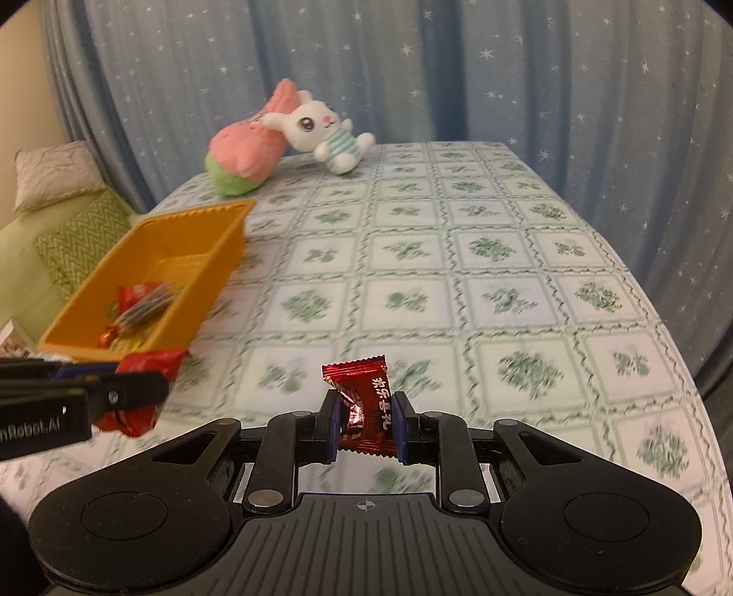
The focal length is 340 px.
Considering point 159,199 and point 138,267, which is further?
point 159,199

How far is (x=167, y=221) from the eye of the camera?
1.391 ft

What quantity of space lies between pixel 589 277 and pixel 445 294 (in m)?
0.169

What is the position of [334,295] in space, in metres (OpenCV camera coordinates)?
(-0.031, -0.022, 0.344)

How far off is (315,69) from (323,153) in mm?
378

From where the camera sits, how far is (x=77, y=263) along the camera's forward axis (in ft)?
2.993

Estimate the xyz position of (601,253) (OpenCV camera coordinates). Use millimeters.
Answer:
(288, -78, 341)

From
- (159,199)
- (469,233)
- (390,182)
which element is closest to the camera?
(469,233)

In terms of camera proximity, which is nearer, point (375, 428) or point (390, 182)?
point (375, 428)

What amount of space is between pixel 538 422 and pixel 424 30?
75.5cm

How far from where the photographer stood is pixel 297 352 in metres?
0.294

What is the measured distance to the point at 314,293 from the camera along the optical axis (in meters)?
0.350

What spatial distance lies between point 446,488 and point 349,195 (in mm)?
494

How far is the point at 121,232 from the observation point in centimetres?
106.6

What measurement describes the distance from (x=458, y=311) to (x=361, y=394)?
0.620 feet

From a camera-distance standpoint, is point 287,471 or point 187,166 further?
point 187,166

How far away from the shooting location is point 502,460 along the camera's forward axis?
0.077 meters

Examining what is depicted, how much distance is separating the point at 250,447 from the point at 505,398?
20.3cm

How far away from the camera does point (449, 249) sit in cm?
37.7

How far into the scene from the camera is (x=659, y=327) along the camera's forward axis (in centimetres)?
24.7

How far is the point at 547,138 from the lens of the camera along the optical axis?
2.218ft

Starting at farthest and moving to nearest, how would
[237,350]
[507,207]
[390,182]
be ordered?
[390,182] → [507,207] → [237,350]

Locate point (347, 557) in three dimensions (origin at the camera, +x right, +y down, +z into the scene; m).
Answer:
(-0.003, 0.037, 0.043)
